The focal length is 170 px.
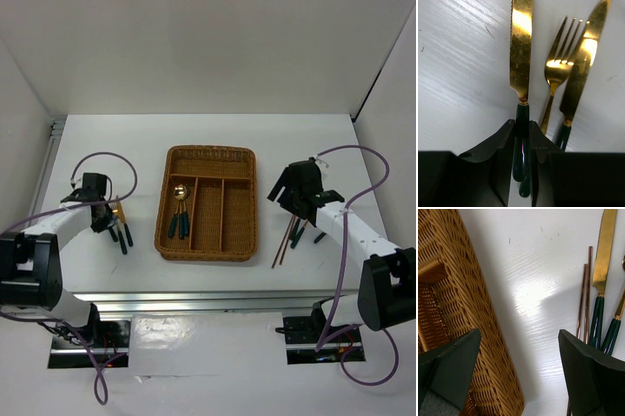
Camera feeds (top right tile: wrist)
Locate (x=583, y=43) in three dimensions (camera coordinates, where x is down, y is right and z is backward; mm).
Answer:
(-51, 53, -142)

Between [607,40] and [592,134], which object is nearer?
[607,40]

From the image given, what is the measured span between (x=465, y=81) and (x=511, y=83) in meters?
0.043

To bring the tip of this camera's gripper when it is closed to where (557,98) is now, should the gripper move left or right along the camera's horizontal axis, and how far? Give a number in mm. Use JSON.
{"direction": "right", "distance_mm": 35}

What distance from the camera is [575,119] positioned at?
169 mm

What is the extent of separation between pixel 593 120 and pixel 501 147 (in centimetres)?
12.0

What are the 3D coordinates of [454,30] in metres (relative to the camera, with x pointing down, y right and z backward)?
(-0.058, -0.053, -0.135)

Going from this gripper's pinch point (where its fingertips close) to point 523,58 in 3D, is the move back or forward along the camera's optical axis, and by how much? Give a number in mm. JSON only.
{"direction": "back", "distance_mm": 19}

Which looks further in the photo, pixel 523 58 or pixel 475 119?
pixel 475 119

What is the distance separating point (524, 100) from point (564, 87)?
4.2cm

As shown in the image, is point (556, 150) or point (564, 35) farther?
point (564, 35)

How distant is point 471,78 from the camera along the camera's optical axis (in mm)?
149

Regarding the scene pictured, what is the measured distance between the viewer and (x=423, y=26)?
0.436 feet

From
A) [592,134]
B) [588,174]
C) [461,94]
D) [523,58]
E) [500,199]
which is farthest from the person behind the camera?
[592,134]

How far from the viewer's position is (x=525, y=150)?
0.152m

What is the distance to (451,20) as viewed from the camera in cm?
13.2

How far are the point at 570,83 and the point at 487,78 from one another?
74 millimetres

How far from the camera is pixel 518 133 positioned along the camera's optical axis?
14.7cm

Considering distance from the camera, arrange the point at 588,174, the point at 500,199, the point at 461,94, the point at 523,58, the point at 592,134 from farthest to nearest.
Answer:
the point at 592,134 > the point at 461,94 > the point at 523,58 > the point at 500,199 > the point at 588,174

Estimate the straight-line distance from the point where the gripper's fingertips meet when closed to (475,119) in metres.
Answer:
0.046

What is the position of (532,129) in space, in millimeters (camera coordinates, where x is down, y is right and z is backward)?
(18, 7, -115)

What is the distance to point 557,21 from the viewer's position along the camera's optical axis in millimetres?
136

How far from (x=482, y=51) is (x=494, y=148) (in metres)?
0.089

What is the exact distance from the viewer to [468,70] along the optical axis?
14.6 centimetres

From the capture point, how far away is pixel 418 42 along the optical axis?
13.7 centimetres

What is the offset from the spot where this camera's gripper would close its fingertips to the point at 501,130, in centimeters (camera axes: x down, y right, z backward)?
(0.0, -1.2, 3.6)

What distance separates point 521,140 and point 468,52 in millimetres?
87
